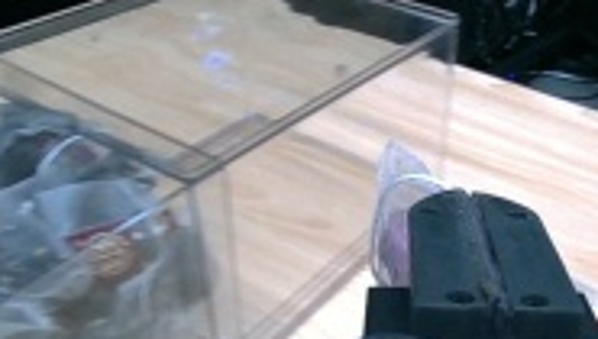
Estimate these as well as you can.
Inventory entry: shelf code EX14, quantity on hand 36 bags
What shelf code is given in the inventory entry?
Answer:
The shelf code is EX14.
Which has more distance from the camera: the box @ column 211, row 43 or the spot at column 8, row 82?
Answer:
The box @ column 211, row 43.
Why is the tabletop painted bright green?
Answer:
The tabletop isn't green; it is a light wood colour.
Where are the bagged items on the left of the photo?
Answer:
In the clear box
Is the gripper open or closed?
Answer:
Closed, or nearly so
